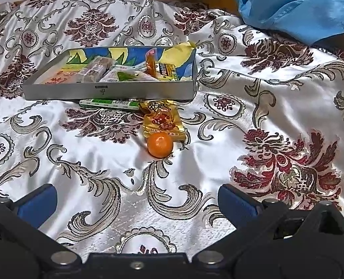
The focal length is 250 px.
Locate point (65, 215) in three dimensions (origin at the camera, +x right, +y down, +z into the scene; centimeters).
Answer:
(-10.7, 8.0, 23.2)

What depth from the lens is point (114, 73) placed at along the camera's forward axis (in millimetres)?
523

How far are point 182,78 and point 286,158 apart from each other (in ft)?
0.943

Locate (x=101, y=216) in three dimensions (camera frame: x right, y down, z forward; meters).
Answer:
(-0.068, 0.078, 0.234)

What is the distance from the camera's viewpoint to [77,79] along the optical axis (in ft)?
1.448

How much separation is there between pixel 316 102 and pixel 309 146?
0.204ft

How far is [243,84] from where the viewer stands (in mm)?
418

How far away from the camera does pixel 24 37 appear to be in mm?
599

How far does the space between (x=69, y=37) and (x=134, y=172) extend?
1.937 feet

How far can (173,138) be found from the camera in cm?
36.1

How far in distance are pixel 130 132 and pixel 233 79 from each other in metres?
0.212

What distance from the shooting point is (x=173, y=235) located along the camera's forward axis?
0.224 meters

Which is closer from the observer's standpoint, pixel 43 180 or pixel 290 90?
pixel 43 180

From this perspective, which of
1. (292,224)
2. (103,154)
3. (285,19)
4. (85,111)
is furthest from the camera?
(285,19)

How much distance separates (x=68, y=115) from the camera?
0.403 m

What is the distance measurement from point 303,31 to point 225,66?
0.193 m

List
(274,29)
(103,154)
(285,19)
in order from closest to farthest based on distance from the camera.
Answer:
(103,154) < (285,19) < (274,29)

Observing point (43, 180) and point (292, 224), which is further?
point (43, 180)

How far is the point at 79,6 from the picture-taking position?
0.733m

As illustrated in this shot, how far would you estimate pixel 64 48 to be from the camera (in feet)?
2.147

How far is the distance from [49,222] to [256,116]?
330 mm

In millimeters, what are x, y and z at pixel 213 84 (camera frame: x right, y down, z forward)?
(81, -106, 470)

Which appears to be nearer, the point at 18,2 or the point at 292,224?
the point at 292,224
